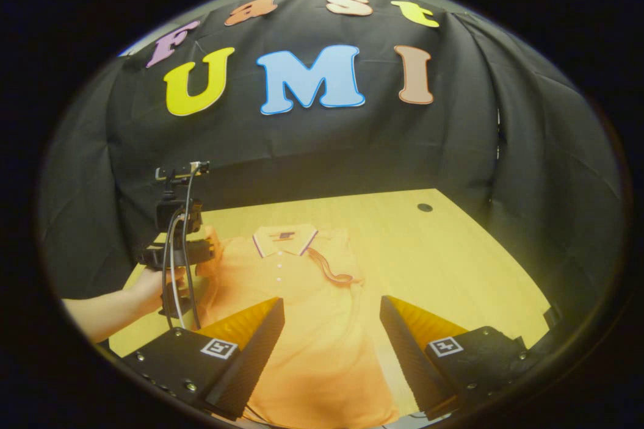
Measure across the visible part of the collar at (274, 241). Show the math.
Actual span ≈ 15.7 cm
Edge pixels: (253, 243), (313, 239)
Span in the image = √((313 - 253)² + (243 - 239)²) = 60 px
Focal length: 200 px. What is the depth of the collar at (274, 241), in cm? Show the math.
Depth = focal length × actual span / span in the image = 200 × 15.7 / 60 = 52.3 cm
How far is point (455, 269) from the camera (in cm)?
37.4
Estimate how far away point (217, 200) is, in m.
0.665
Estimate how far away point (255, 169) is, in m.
0.624
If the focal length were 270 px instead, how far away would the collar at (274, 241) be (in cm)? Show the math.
Depth = focal length × actual span / span in the image = 270 × 15.7 / 60 = 70.7 cm
